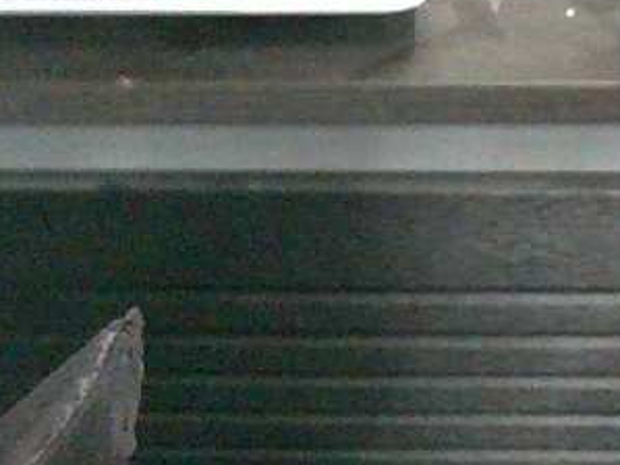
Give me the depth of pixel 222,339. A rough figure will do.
About 35 centimetres.

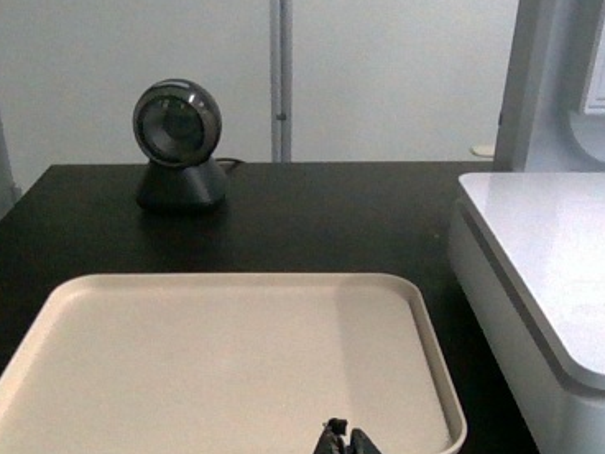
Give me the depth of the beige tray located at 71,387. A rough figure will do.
About 44 centimetres.

